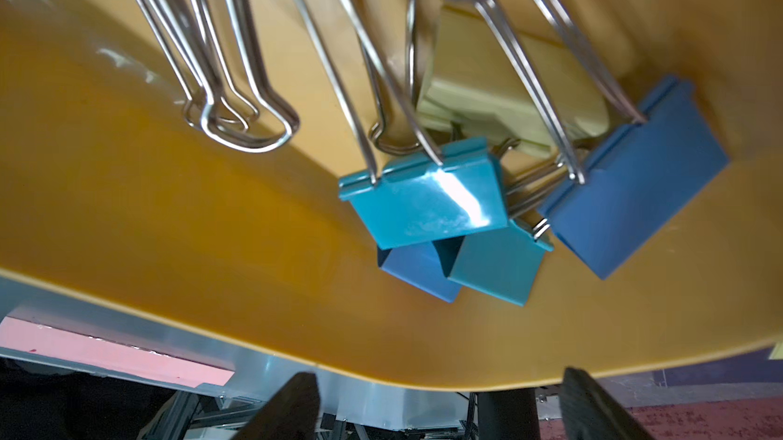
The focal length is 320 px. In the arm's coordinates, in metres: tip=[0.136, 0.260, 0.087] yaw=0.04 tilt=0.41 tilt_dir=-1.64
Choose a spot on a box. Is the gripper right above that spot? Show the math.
Box: at (186, 253)
Going straight down, the gripper lands at: (444, 248)
Gap right in the picture ≈ -0.086 m
Gap up in the picture ≈ 0.015 m
Picture right, in the arm's axes = (cos(yaw), sin(yaw)) = (cos(0.04), sin(0.04)) = (0.999, 0.040)
Picture up, in the arm's axes = (-sin(yaw), cos(yaw)) = (-0.040, 0.999)
Move = gap right × picture right + gap up × picture up = -0.086 × (0.999, 0.040) + 0.015 × (-0.040, 0.999) = (-0.087, 0.012) m
New position = tip + move = (0.136, 0.260) + (-0.087, 0.012) = (0.049, 0.272) m
Length of the move = √((-0.087)² + 0.012²) = 0.088 m
Lined up (within 0.02 m)? 0.088 ≥ 0.02, so no
